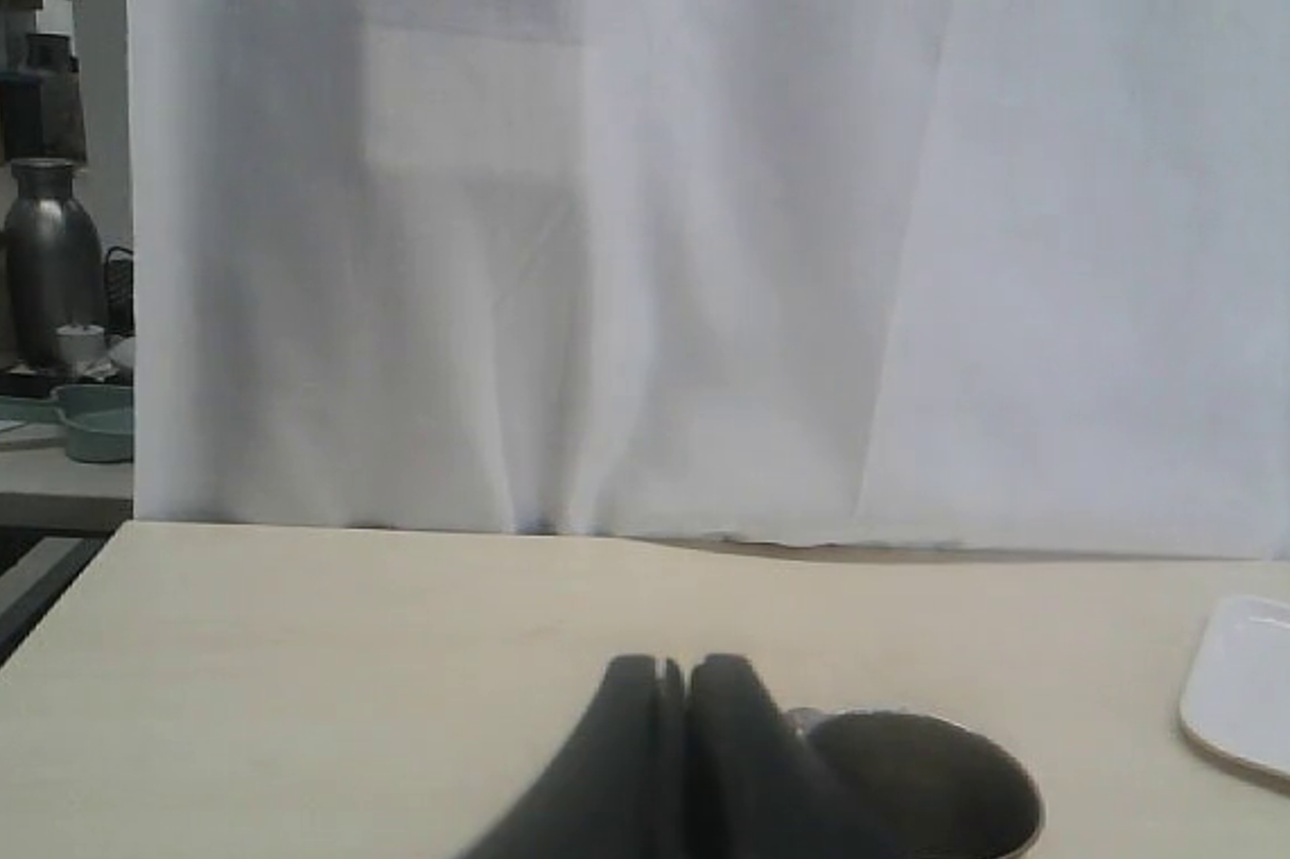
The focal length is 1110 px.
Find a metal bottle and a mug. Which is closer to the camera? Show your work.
Metal bottle: pixel (53, 245), depth ≈ 99.7 cm
Mug: pixel (952, 794), depth ≈ 40.6 cm
Comparison: 40.6 < 99.7
Answer: mug
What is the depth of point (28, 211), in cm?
99.2
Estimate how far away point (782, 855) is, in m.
0.076
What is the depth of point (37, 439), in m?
0.843
